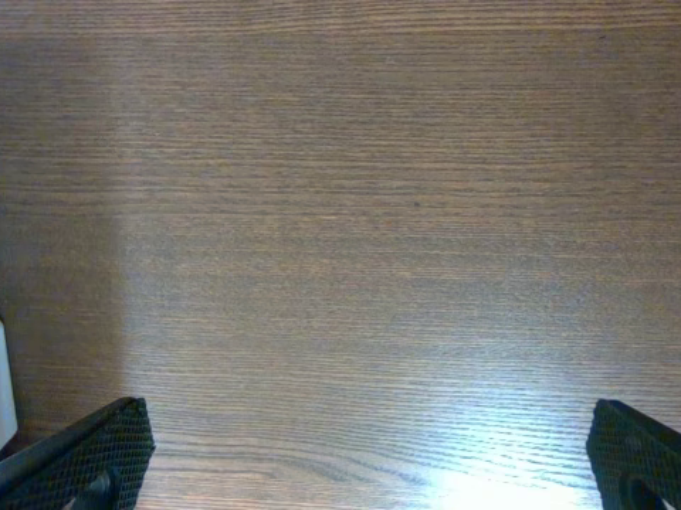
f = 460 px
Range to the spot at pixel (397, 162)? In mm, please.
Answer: The camera is 265 millimetres from the spot at pixel (397, 162).
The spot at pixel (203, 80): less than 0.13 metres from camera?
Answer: No
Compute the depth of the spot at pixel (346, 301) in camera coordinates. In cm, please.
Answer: That's 27.9 centimetres.
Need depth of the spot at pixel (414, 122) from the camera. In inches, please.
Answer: I'd estimate 10.3 inches.
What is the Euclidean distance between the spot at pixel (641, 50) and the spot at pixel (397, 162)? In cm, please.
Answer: Just about 14.7 centimetres.
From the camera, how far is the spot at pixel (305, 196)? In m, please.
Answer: The camera is 0.274 metres from the spot at pixel (305, 196).
